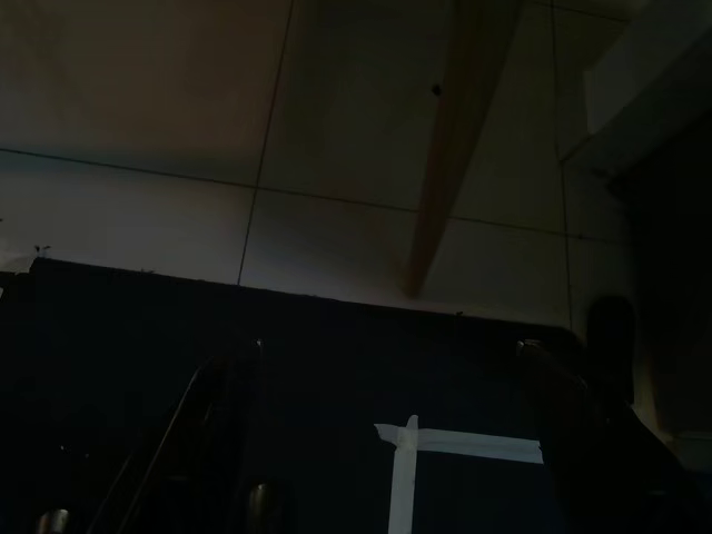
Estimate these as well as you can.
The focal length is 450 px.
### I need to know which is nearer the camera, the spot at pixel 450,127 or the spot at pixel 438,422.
the spot at pixel 450,127

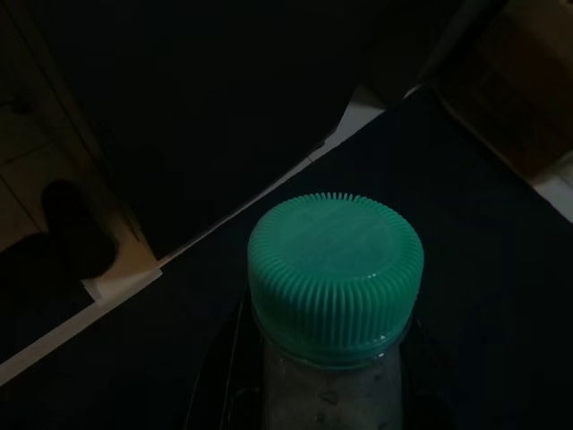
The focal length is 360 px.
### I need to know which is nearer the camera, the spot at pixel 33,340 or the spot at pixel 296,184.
the spot at pixel 33,340

